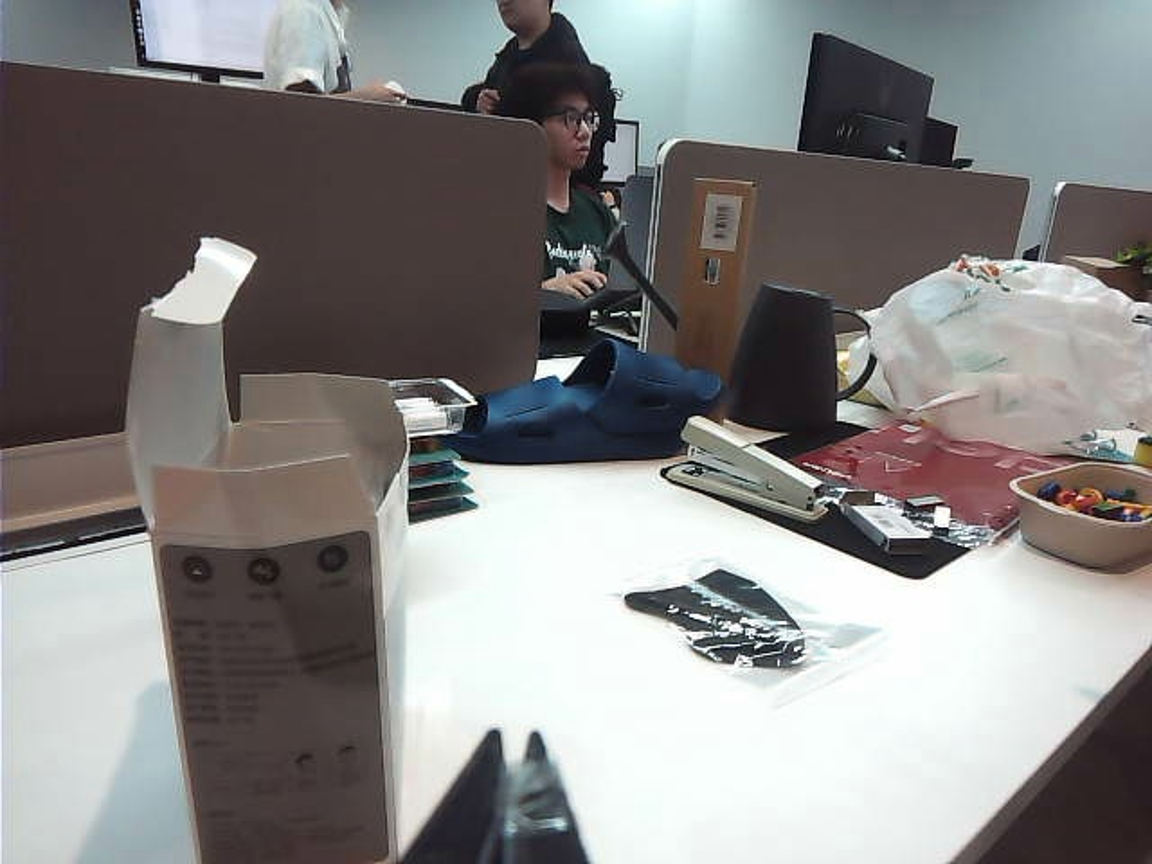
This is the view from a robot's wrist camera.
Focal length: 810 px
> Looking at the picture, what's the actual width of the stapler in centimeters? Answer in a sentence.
Side to side, the width of the stapler is about 5.5 cm.
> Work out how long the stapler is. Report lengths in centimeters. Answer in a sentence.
Tip to tip, the stapler measures about 14.0 cm.
